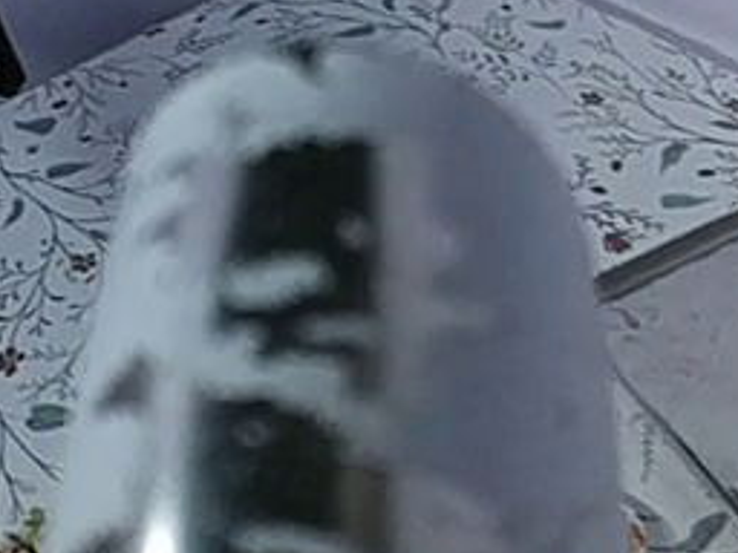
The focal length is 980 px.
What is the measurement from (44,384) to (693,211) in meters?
0.350

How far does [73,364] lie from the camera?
0.484 m

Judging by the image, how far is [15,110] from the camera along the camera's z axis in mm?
650

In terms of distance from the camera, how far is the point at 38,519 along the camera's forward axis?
1.327ft

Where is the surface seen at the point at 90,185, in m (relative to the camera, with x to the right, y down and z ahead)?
(-0.170, -0.053, 0.584)

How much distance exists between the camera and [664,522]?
38.7 cm

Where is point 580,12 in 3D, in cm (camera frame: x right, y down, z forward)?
(14.9, -18.4, 66.1)

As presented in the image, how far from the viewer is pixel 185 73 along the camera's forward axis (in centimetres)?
65.8

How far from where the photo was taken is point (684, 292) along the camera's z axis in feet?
1.542

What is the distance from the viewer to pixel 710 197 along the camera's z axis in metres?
0.517

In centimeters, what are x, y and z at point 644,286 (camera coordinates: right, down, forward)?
(13.6, 0.7, 47.6)

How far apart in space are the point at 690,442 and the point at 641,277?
0.330 ft

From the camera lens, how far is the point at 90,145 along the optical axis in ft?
2.012

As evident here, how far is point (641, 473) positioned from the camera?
0.406 m
